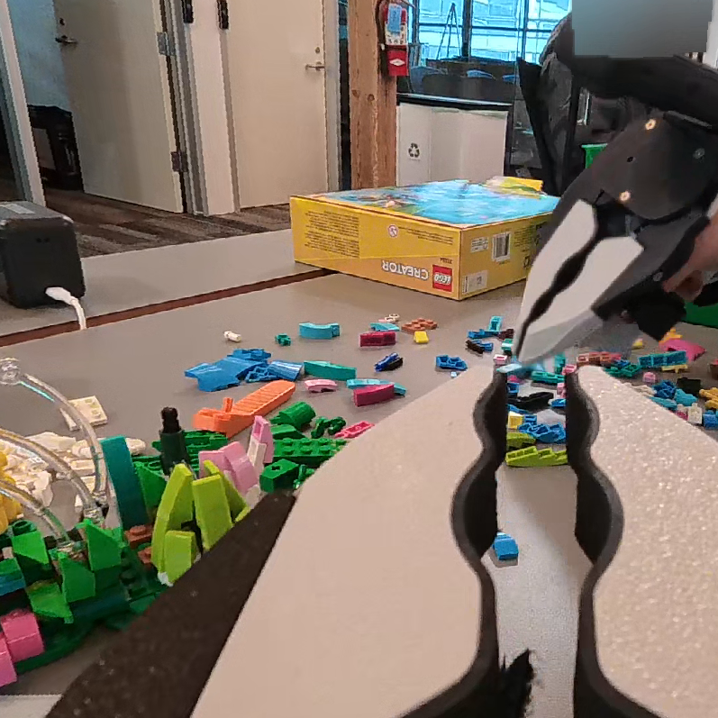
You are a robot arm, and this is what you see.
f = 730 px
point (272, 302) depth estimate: 60.5 centimeters
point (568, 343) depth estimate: 38.0 centimeters
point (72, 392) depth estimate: 43.4 centimeters
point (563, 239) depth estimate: 39.4 centimeters
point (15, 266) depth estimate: 56.6 centimeters
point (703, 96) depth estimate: 32.0 centimeters
